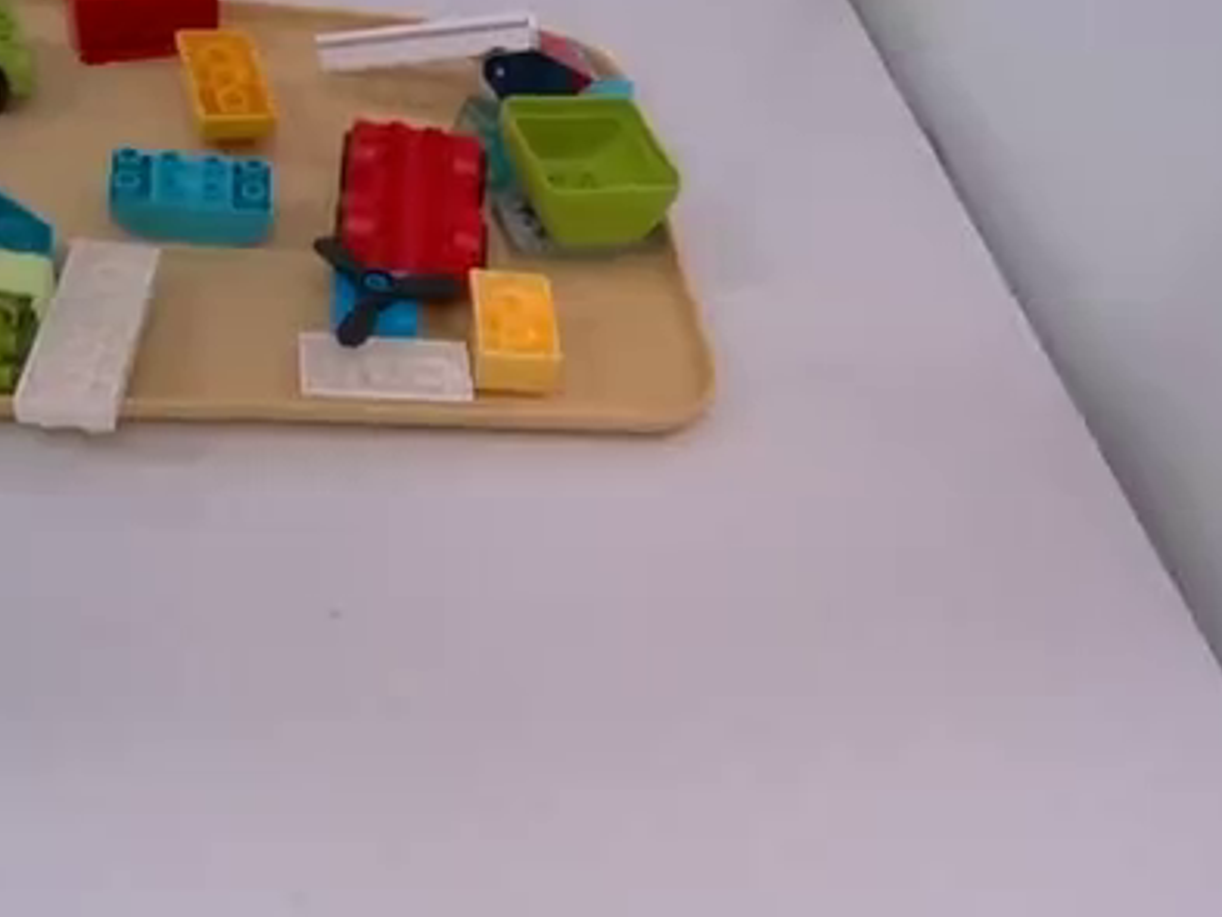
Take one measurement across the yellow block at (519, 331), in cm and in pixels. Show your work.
Real size ~ 3.2 cm
Endpoints: (475, 333), (556, 331)
Size in the image = sqrt((556 - 475)**2 + (333 - 331)**2) = 81 px
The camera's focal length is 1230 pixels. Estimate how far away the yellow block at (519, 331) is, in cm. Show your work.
Distance = focal length * real size / size in the image = 1230 * 3.2 / 81 = 48.6 cm
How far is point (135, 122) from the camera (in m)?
0.532
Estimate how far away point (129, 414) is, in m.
0.433
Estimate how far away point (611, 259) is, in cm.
54.4
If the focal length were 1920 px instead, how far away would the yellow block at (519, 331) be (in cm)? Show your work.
Distance = focal length * real size / size in the image = 1920 * 3.2 / 81 = 75.9 cm
